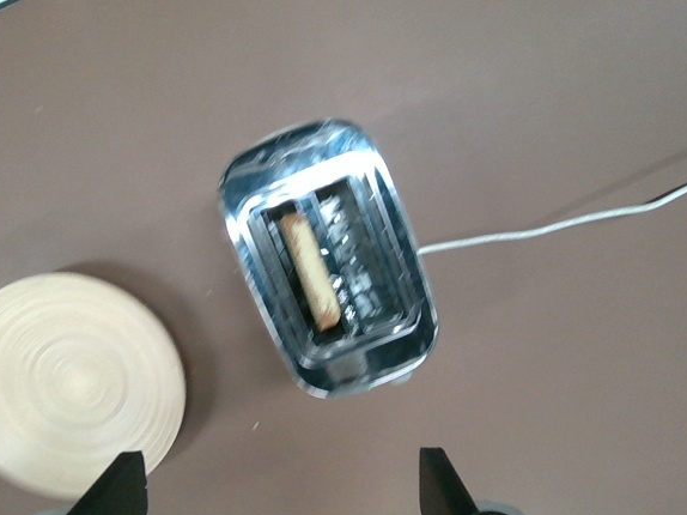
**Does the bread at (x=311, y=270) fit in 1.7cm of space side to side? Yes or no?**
No

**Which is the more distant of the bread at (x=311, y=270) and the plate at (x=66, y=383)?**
The plate is more distant.

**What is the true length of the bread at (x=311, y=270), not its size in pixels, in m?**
0.110m, roughly.

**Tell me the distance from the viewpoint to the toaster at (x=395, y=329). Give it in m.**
0.431m from the camera.

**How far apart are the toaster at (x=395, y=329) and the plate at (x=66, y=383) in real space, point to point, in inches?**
About 17.9in, straight-line.

